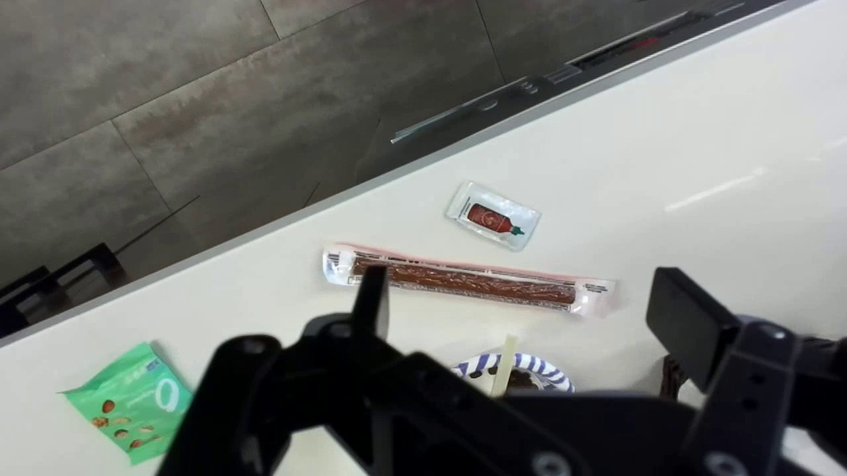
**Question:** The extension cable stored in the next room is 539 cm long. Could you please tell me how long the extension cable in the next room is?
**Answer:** It is 539 cm long.

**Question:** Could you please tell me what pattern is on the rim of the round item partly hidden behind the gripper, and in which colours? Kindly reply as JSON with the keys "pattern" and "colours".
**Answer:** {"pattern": "stripes", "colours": ["blue", "white"]}

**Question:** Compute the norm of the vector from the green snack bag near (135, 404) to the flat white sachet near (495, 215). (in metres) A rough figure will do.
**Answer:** ~0.36 m

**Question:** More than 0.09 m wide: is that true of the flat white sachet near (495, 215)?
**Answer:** no

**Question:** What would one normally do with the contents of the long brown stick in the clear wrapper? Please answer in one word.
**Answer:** Eat

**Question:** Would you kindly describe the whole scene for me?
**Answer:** A white tabletop is seen from above, with a small sachet, a long wrapped brown stick, a green packet and a partly hidden round item with a decorated rim. Black gripper parts cover much of the lower edge of the photo. Beyond the table's edge, a grey tiled floor is visible.

